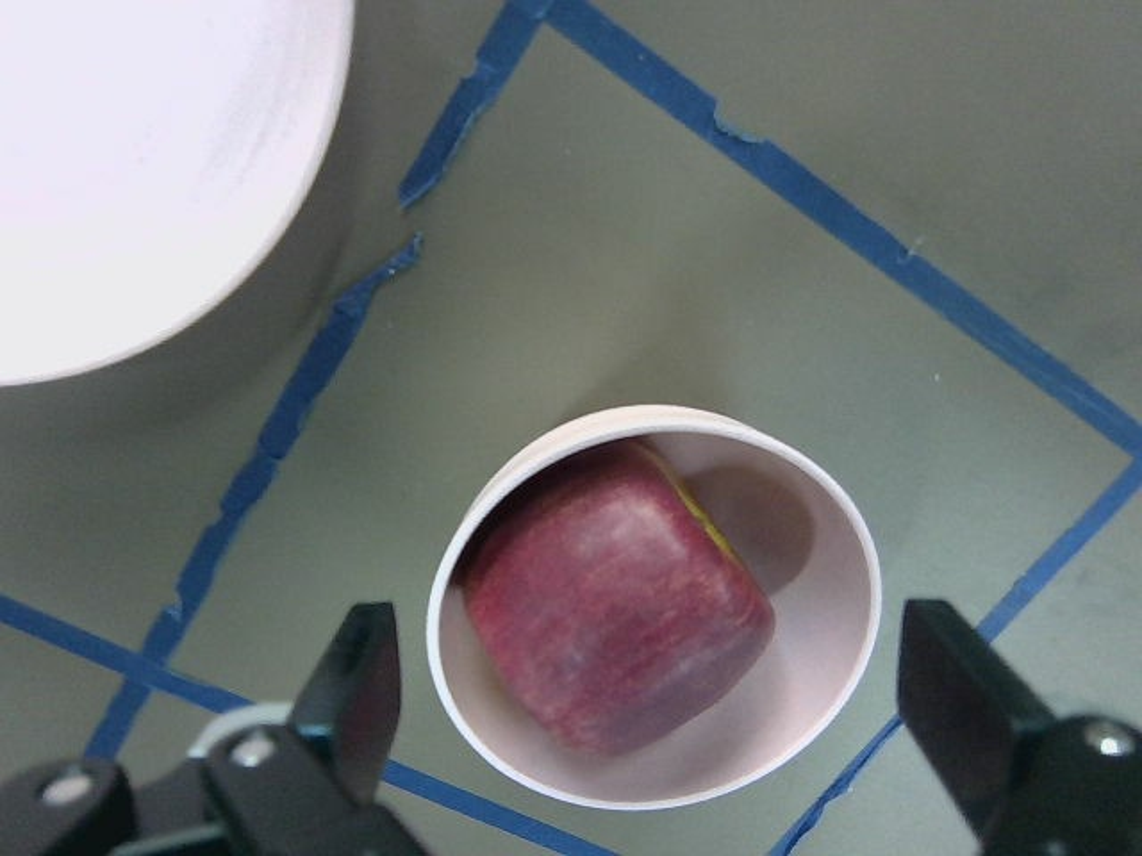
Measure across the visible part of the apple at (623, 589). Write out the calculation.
Real size ≈ 6.8 cm
Edges: (501, 679), (713, 524)
Size in pixels = √((713 − 501)² + (679 − 524)²) = 263 px
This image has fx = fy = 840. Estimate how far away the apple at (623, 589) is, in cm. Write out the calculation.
Depth = focal length × real size ÷ size in pixels = 840 × 6.8 ÷ 263 = 21.7 cm
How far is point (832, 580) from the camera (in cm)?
23.7
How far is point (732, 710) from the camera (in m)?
0.250
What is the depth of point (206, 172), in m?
0.209
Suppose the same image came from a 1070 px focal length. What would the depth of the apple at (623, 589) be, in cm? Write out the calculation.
Depth = focal length × real size ÷ size in pixels = 1070 × 6.8 ÷ 263 = 27.7 cm
